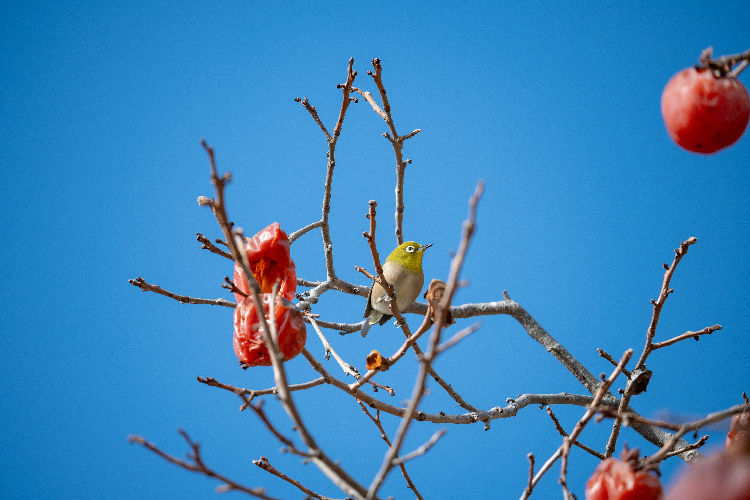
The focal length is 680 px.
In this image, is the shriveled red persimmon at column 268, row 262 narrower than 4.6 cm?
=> no
